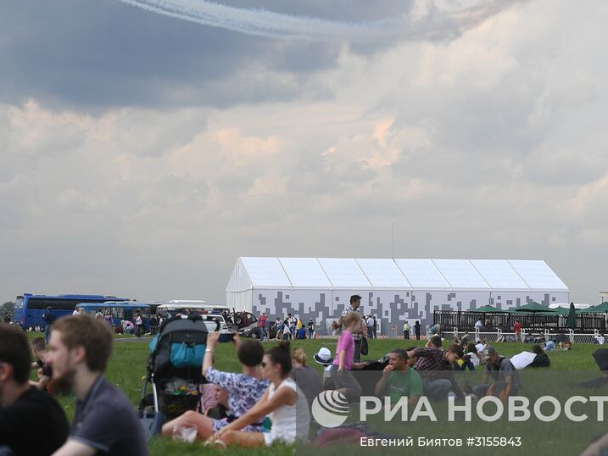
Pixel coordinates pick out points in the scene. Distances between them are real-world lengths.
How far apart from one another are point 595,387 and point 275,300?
40677 mm

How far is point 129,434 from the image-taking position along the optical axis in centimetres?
608

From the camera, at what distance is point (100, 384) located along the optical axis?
6002mm

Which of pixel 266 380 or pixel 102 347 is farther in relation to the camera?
pixel 266 380

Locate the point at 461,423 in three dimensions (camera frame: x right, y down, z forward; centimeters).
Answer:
(187, 232, 1278)

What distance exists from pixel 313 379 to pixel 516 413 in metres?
3.58

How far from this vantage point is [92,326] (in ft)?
19.6

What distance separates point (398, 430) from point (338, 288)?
4475 centimetres

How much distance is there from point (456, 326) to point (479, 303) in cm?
548

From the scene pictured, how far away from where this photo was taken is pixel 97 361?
19.6 ft

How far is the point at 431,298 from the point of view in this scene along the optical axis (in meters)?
58.0

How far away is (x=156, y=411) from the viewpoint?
11252 mm

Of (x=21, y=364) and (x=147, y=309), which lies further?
(x=147, y=309)

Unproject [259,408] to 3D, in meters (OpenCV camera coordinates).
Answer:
(-0.43, 1.71, 10.19)

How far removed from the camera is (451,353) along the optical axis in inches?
777

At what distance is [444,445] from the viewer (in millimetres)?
10462

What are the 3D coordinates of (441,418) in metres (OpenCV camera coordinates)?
(1.73, 2.39, 13.54)

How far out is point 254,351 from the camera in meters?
11.3

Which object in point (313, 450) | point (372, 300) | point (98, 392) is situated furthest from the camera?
point (372, 300)

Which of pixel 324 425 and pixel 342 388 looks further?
pixel 342 388

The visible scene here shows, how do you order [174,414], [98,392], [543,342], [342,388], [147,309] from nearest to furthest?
[98,392] → [174,414] → [342,388] → [543,342] → [147,309]

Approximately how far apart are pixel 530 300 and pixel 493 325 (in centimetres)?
524

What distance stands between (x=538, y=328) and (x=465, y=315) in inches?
182
